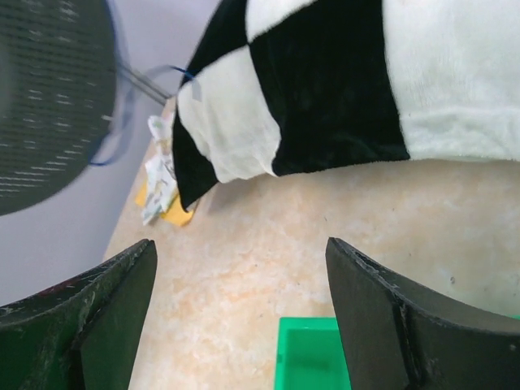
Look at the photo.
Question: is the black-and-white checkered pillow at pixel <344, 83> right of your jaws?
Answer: yes

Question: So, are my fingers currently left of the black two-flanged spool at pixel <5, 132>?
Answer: no

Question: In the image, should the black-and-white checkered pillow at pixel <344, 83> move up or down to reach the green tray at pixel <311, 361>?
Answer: down

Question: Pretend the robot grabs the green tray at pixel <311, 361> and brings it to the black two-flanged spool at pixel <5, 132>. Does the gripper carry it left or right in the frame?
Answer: left

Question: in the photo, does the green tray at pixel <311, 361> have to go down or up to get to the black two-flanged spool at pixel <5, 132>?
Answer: up

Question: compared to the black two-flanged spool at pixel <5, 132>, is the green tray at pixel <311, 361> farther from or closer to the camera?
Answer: farther

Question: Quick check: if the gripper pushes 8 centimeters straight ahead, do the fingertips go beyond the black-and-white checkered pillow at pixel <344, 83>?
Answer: no

